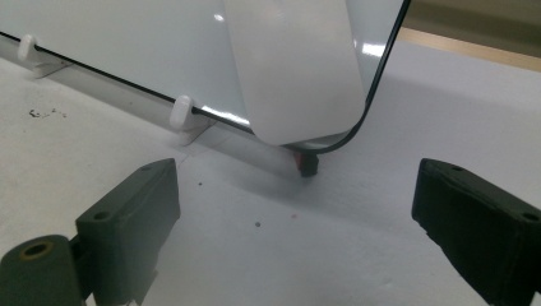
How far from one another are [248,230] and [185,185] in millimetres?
50

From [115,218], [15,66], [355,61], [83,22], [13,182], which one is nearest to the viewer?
[115,218]

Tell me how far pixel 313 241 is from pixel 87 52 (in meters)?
0.218

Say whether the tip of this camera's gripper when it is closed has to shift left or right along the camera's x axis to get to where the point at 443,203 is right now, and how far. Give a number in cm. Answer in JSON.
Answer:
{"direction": "right", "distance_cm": 4.1}

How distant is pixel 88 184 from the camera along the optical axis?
17.2 centimetres

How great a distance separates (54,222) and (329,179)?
16.4 centimetres

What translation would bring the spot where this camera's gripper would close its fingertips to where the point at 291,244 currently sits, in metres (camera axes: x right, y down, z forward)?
(0.003, 0.044, 0.040)

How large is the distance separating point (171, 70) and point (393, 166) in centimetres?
16.8

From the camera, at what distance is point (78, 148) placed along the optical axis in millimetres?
192

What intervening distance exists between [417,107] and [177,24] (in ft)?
0.674

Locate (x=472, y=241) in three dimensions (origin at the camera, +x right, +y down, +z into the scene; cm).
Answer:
(5.1, 2.3, 7.0)

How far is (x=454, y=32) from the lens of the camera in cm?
122.7

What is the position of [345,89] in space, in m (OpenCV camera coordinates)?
(0.036, -0.030, 0.131)

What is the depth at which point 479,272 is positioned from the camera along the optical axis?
68 mm

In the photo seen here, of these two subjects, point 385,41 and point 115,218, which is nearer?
point 115,218

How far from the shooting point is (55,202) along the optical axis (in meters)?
0.162

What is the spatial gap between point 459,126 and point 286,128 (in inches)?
6.72

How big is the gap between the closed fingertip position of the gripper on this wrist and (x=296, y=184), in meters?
0.070

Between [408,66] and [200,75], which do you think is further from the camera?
[408,66]

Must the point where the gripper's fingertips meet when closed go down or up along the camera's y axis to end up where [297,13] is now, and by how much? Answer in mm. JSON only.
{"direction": "up", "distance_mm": 73}

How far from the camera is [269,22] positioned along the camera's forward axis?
0.136 meters

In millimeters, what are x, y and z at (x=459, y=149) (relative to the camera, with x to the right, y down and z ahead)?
(144, -2, 209)

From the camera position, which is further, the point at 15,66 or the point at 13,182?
the point at 15,66

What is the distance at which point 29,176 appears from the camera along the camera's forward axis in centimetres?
17.4

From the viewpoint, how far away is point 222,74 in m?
0.176

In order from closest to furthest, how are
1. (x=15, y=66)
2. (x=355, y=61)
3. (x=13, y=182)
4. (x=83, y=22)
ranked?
(x=355, y=61)
(x=13, y=182)
(x=83, y=22)
(x=15, y=66)

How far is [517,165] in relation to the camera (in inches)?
7.94
